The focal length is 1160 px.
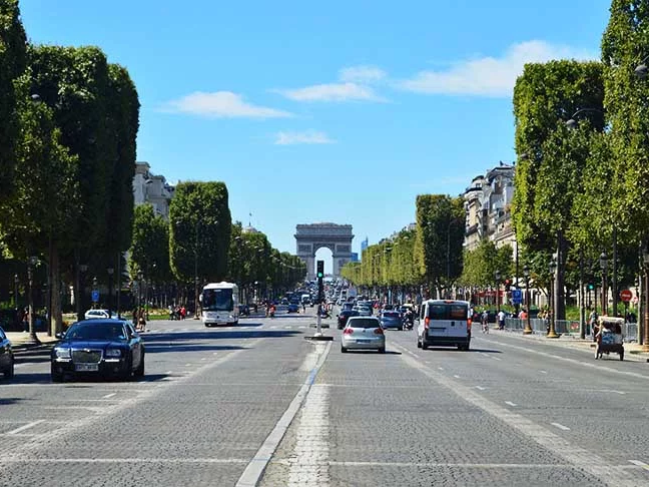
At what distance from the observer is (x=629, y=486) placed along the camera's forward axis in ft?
38.8

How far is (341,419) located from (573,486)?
24.6 feet

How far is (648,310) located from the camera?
55.2 m

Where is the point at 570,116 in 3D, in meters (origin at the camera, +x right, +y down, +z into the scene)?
(14.81, -7.63, 70.16)

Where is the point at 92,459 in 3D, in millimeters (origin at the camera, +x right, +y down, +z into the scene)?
(-2705, 2518, 13579)

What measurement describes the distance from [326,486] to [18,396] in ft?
46.8

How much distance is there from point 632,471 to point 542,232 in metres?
62.7

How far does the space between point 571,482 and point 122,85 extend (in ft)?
204

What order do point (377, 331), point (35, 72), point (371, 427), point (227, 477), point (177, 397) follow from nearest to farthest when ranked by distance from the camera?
point (227, 477)
point (371, 427)
point (177, 397)
point (377, 331)
point (35, 72)

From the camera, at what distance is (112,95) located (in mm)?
69280

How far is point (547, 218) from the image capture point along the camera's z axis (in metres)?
68.5

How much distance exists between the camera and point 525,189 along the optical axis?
239ft

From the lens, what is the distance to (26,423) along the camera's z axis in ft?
59.3

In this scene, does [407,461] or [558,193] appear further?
[558,193]

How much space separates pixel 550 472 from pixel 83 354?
17.9m

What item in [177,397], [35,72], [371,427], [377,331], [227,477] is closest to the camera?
[227,477]

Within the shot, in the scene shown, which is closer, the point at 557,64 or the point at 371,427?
the point at 371,427

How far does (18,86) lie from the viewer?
47.6 meters

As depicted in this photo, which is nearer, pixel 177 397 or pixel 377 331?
pixel 177 397

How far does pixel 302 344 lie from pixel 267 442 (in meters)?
42.8

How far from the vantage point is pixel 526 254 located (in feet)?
256

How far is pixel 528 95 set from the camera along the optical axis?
7097 centimetres

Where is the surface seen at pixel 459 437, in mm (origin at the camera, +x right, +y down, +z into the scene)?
(1909, 2746, 16505)
